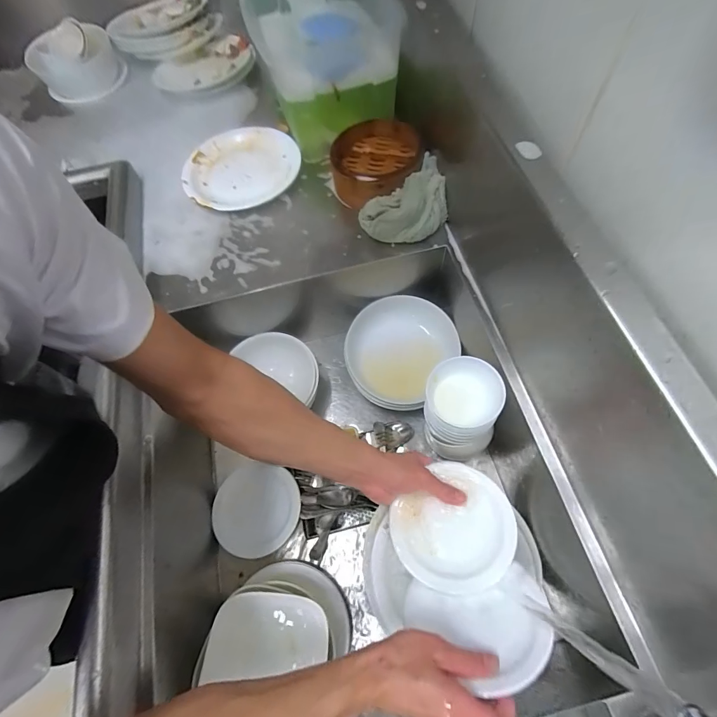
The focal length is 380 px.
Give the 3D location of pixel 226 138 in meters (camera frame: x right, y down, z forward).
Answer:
(-0.274, -0.458, 0.798)

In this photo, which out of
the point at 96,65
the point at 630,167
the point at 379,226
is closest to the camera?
the point at 630,167

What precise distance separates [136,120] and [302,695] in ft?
3.685

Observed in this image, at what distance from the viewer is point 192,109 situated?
88.0cm

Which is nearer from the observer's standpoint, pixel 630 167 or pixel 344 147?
pixel 630 167

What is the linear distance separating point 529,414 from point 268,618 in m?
0.437

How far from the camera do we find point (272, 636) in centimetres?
48.2

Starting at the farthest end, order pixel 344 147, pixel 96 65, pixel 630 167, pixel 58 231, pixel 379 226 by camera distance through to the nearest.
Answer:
1. pixel 96 65
2. pixel 344 147
3. pixel 379 226
4. pixel 630 167
5. pixel 58 231

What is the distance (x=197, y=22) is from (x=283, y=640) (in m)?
1.278

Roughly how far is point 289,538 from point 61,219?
0.568m

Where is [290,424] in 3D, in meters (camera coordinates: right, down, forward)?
(-0.075, 0.073, 0.427)

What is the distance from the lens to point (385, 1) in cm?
66.3

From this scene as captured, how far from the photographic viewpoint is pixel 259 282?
64.0 centimetres

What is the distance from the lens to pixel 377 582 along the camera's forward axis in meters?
0.554

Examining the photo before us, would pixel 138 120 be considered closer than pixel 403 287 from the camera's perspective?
No

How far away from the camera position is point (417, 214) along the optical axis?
0.599 metres

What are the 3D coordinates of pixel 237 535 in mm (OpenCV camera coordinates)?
(-205, 299, 647)

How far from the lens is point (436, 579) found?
448 millimetres

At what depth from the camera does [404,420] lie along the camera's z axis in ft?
2.303

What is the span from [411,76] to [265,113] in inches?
14.66

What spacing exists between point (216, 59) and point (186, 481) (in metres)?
1.011

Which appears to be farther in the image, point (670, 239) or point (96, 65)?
point (96, 65)

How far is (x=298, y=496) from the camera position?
0.668m
